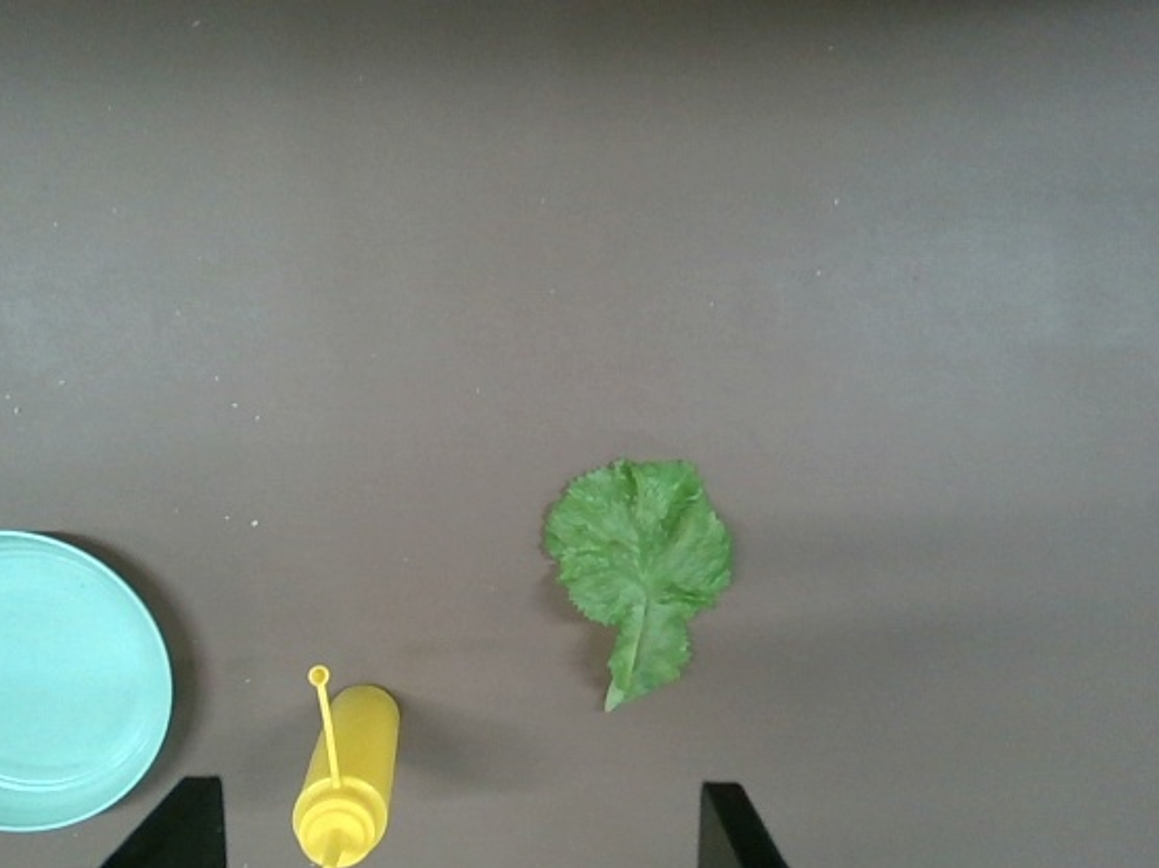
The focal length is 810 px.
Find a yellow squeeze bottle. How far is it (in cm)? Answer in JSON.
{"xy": [348, 779], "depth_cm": 40.8}
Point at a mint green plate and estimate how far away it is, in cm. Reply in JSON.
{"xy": [9, 674], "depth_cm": 52.8}
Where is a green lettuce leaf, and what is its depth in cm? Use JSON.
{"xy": [641, 557], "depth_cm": 53.2}
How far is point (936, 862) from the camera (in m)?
0.58
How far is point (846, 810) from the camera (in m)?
0.57
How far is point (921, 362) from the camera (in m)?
0.53
